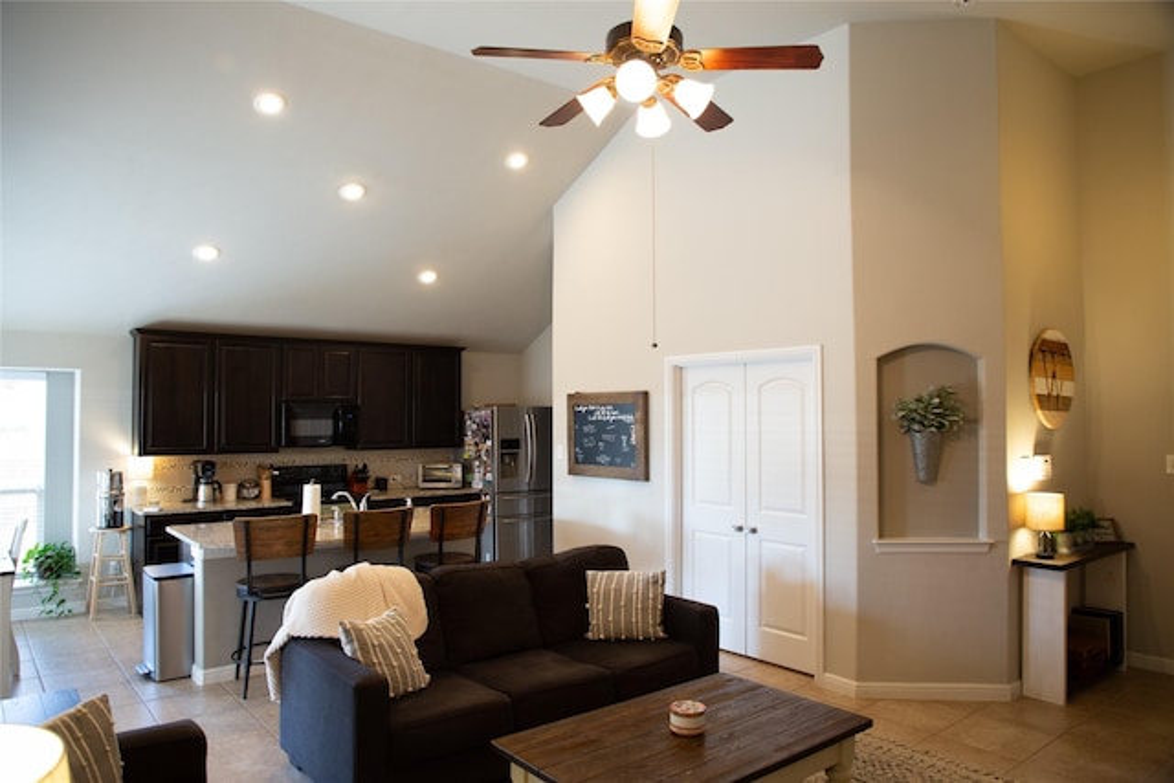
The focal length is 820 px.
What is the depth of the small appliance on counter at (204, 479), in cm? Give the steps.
Edge pixels: (206, 459), (206, 504)
Real span ≈ 39.3 cm
Apparent span = 504 - 459 = 45 px
Depth = focal length × real span / apparent span = 820 × 39.3 / 45 = 716.1 cm
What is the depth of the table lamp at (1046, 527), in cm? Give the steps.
Edge pixels: (1045, 491), (1045, 558)
Real span ≈ 37.4 cm
Apparent span = 558 - 491 = 67 px
Depth = focal length × real span / apparent span = 820 × 37.4 / 67 = 457.7 cm
